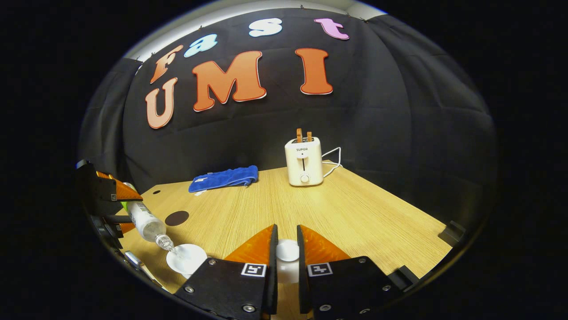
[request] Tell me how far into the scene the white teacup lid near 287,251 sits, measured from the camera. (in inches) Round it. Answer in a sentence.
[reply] The depth is 4 in.
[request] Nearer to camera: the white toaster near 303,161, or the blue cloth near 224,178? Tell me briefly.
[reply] the white toaster
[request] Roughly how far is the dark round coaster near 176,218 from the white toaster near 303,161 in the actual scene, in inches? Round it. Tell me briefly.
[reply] Close to 19 in.
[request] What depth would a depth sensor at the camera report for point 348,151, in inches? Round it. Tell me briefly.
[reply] 29 in or so.
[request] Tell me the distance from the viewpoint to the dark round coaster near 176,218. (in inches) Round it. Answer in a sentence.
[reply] It's 13 in away.
